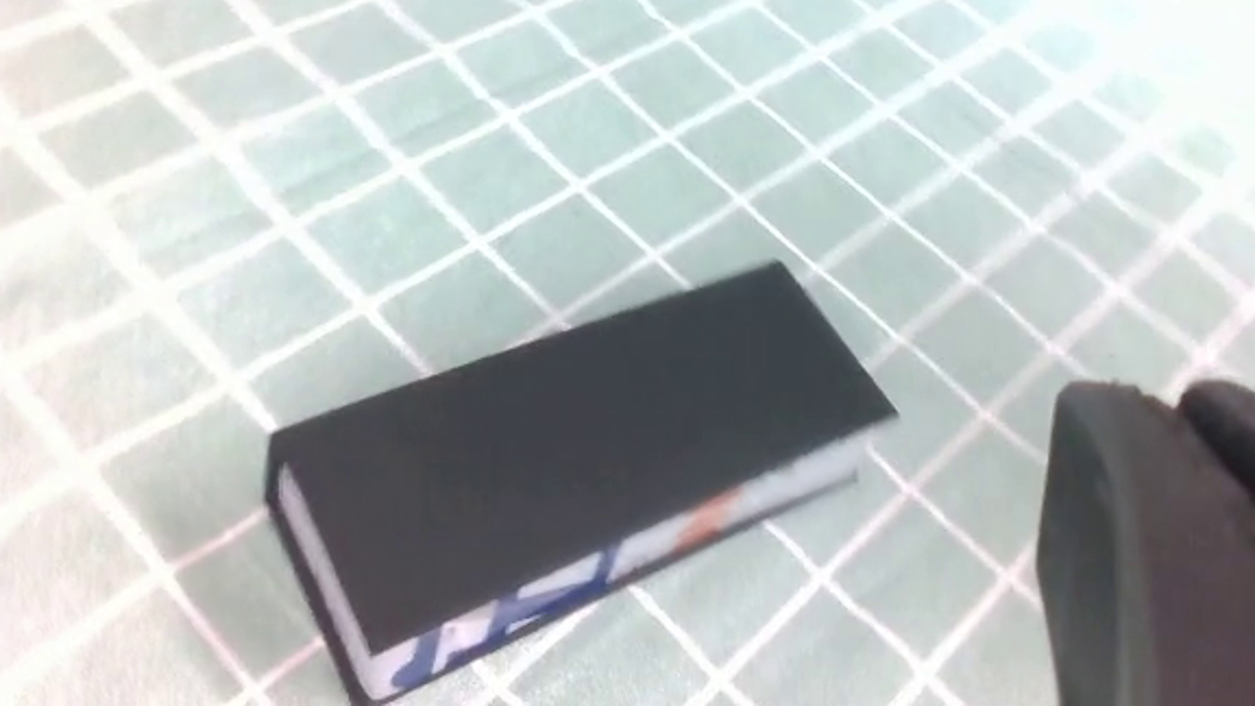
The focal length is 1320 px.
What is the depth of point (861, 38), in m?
0.578
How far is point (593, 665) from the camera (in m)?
0.357
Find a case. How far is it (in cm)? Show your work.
Position in the image: (580, 452)
Endpoints: (300, 583), (832, 327)
Apparent size = √((832 - 300)² + (583 - 327)²) = 590 px
True size ≈ 17.1 cm
Distance from the camera = focal length × true size / apparent size = 1320 × 17.1 / 590 = 38.3 cm
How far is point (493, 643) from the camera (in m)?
0.346
